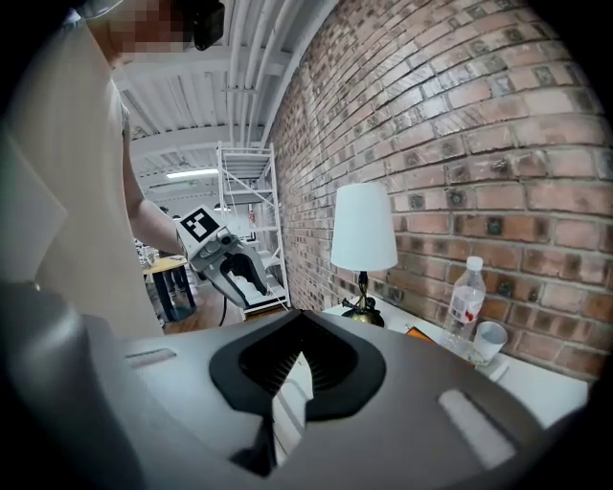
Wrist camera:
Query: By what amount is pixel column 387, row 204 deeper than pixel column 254, row 263?
Result: Roughly 41mm
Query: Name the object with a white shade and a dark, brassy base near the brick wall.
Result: A table lamp
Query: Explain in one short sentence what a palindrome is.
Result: A palindrome is a word or phrase that reads the same forwards and backwards.
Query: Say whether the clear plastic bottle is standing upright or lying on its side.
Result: Standing upright
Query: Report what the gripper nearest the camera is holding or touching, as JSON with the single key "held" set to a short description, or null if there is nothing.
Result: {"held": "a white, flat, pointed strip"}
Query: Pixel column 421, row 172 and pixel column 409, row 269: which is further from the camera?
Result: Pixel column 409, row 269
